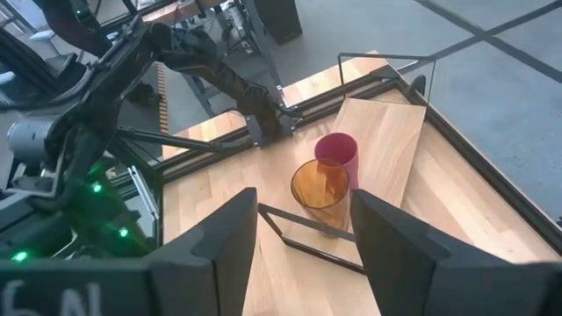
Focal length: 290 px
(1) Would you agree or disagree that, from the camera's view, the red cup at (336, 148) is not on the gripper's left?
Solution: agree
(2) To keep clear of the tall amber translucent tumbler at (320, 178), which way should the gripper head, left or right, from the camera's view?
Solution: left
